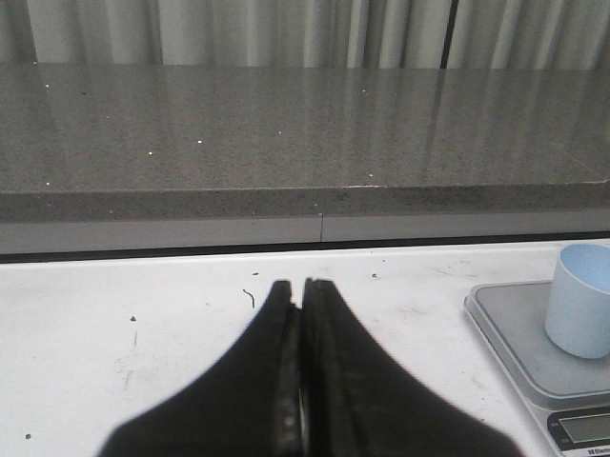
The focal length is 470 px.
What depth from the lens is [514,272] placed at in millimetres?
594

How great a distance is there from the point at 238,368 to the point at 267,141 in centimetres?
64.3

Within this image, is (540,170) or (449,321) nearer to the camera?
(449,321)

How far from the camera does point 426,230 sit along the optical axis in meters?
0.636

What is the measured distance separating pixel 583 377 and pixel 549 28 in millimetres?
1039

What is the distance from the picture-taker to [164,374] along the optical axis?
438 mm

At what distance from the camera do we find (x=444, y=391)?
0.431 meters

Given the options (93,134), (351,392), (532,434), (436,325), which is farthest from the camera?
(93,134)

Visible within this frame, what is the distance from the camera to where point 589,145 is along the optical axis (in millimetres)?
732

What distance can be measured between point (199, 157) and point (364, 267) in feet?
0.882

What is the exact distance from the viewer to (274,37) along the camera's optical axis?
1148mm

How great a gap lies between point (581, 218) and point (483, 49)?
687mm

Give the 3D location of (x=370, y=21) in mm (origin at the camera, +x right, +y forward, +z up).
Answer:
(157, 1146, 454)

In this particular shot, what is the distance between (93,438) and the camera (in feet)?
1.246

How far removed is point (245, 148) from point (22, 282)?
1.064ft

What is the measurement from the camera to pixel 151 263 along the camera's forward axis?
1.923 ft

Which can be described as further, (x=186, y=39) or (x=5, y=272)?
(x=186, y=39)

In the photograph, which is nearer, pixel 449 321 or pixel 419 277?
pixel 449 321

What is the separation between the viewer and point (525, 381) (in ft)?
1.328

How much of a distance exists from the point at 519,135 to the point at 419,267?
0.320 meters

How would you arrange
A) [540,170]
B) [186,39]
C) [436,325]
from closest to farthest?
[436,325] → [540,170] → [186,39]

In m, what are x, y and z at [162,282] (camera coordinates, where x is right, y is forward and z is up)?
(-0.169, 0.554, -0.089)

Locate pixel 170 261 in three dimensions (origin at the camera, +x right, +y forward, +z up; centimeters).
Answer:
(-17.1, 59.2, -6.8)
